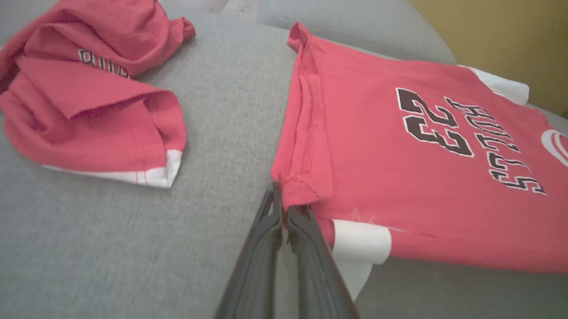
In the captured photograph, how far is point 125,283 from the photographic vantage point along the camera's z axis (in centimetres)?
11.8

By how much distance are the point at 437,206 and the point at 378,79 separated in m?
0.179

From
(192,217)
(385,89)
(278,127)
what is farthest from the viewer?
(385,89)

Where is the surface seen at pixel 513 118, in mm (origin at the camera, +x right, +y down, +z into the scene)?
(319, -70, 285)

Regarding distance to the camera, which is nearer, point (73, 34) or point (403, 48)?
point (73, 34)

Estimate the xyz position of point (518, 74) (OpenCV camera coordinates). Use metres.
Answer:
(0.578, -0.235, 0.499)

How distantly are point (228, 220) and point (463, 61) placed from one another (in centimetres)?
80.8

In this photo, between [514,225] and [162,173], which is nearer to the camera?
[162,173]

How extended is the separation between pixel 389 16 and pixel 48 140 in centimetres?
72.9

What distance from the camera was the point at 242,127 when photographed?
0.188 meters

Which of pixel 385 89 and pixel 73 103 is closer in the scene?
pixel 73 103

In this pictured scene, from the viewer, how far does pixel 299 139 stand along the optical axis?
0.169m

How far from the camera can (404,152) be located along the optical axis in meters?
0.201

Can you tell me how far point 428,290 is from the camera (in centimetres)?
14.8

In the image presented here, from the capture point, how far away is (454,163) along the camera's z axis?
206mm

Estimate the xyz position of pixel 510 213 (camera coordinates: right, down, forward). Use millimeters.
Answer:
(196, 38, 178)

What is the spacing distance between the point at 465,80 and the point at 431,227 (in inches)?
11.27

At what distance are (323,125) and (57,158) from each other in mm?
190

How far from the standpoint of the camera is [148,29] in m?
0.207

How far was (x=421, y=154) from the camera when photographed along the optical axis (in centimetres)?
20.4

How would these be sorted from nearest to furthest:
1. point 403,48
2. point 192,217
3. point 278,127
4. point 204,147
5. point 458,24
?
point 192,217 → point 204,147 → point 278,127 → point 403,48 → point 458,24

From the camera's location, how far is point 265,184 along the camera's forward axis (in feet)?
0.524

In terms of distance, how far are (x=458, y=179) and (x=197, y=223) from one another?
8.75 inches
